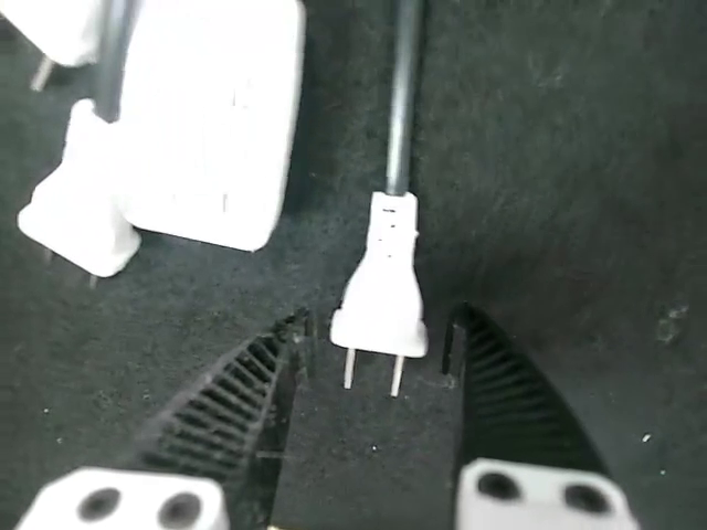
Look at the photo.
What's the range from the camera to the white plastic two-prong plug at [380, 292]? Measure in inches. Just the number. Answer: 4.7
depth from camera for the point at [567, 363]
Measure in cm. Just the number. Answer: 13.8
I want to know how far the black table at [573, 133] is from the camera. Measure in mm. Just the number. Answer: 109
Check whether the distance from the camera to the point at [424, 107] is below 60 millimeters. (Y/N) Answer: N
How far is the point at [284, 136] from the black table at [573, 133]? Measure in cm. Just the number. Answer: 6.2
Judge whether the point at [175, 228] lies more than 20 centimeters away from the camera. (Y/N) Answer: N
